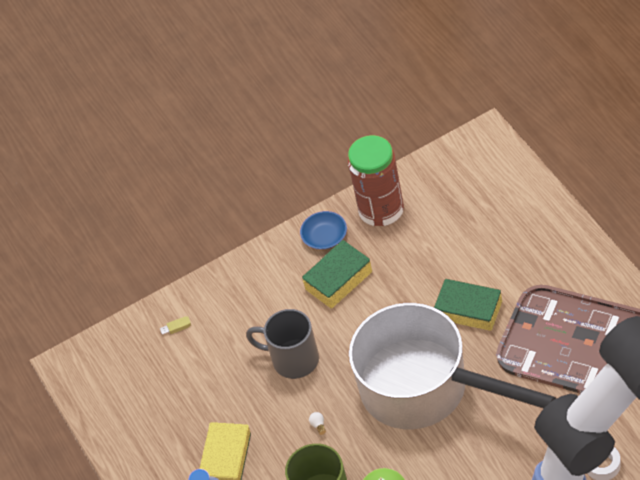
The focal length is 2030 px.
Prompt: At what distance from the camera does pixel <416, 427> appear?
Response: 3.07 meters

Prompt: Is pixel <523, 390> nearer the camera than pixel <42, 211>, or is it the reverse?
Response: pixel <523, 390>

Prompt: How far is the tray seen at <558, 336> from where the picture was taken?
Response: 3.14 meters

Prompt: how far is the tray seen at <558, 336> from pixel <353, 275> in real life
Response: 0.34 meters

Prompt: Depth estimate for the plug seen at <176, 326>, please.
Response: 3.24 meters

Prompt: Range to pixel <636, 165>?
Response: 4.14 meters

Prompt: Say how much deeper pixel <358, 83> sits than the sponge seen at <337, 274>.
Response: 1.15 meters

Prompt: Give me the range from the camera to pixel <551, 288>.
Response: 3.18 meters

